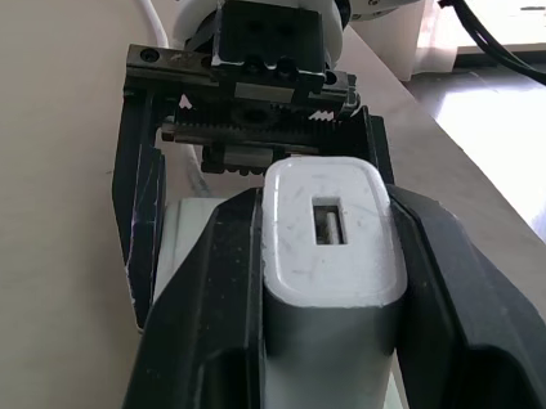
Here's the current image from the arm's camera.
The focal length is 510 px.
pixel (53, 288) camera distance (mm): 168
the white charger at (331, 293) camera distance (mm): 72
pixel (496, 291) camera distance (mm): 66
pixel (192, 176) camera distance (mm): 207
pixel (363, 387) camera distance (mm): 84
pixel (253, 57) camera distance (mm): 142
